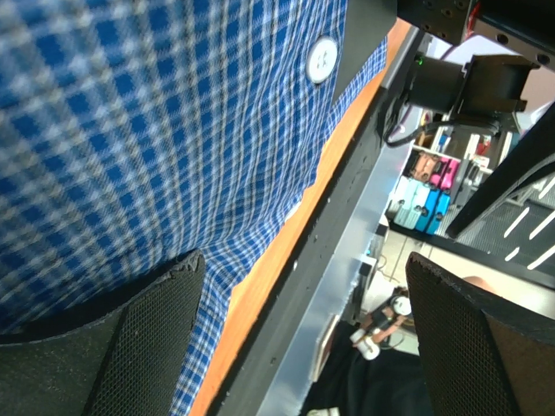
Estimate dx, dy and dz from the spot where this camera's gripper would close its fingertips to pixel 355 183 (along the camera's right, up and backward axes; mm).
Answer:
(82, 49, -283)

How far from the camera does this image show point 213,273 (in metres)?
0.175

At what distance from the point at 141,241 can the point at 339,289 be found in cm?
57.2

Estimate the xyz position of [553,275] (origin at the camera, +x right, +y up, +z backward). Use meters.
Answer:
(3.006, -0.738, -3.840)

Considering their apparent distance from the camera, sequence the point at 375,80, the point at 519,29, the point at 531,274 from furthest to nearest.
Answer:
1. the point at 531,274
2. the point at 375,80
3. the point at 519,29

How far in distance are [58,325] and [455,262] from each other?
14.717 ft

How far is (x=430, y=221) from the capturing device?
407.9cm

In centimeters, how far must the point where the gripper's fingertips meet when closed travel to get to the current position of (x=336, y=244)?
31.4

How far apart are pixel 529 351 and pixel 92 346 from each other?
82 millimetres

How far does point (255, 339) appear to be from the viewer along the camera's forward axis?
0.969 feet

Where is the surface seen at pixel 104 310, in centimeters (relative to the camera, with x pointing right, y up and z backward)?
(-3.9, -2.4, -8.8)

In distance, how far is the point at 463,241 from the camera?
412.9cm

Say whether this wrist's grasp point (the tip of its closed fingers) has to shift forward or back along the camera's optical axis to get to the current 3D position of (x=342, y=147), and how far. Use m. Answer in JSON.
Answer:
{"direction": "forward", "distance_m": 0.183}

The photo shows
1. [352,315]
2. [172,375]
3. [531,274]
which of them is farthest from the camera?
[531,274]

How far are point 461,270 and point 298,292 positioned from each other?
164.95 inches

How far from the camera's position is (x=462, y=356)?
0.090 m

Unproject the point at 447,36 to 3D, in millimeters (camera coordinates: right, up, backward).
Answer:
(85, 86, -181)

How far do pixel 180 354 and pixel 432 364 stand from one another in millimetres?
82

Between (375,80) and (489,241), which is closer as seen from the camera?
(375,80)

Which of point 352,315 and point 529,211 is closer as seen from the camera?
point 352,315

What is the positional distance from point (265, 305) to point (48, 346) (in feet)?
0.824

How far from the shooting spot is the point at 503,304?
0.088 m

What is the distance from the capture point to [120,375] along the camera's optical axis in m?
0.087

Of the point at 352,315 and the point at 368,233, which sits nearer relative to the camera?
the point at 368,233

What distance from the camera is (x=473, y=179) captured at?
406.0 cm

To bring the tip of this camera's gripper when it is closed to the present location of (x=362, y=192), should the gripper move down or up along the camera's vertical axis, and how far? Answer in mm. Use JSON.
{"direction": "up", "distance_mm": 41}

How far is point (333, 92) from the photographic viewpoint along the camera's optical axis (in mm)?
181
